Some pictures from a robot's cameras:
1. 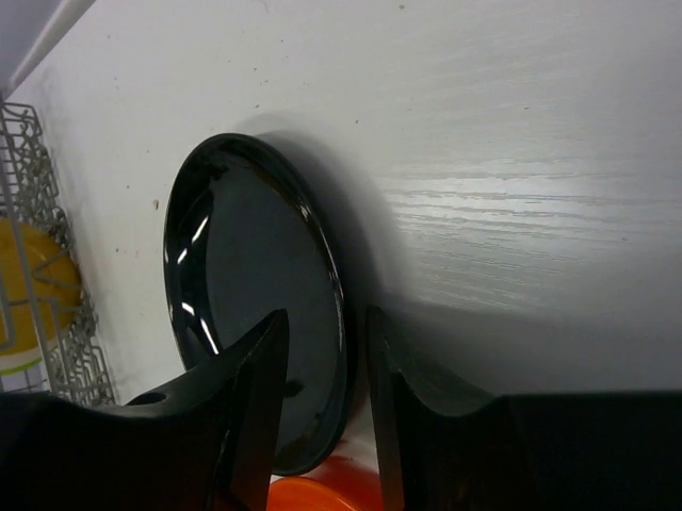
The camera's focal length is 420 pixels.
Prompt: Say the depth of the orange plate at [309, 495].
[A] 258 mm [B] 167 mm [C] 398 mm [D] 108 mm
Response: B

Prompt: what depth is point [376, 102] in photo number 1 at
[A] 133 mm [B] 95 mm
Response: A

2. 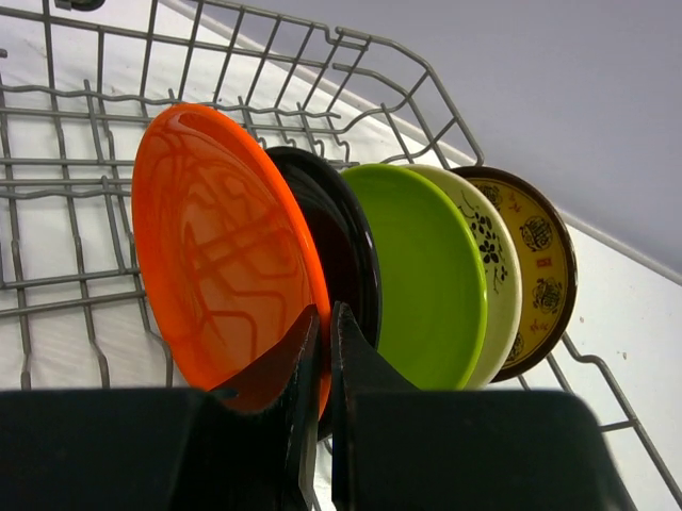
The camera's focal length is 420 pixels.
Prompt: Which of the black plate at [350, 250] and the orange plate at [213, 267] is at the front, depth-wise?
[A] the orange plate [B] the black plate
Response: B

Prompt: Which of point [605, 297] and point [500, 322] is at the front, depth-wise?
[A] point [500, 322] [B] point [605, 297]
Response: A

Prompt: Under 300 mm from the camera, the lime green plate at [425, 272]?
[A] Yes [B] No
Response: A

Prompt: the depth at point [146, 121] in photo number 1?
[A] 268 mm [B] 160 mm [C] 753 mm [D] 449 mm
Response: A

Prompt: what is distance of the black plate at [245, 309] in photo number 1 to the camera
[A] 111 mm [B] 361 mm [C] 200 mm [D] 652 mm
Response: C

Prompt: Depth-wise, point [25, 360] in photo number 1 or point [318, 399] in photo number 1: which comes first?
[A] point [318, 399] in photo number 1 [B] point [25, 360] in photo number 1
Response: A

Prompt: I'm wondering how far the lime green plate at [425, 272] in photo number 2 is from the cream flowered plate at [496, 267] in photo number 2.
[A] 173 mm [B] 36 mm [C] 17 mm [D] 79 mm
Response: B

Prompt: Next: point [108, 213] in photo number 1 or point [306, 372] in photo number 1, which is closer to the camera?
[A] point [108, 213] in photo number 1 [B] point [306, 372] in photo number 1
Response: B

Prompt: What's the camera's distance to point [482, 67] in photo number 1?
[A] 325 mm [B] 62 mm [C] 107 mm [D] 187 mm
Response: C

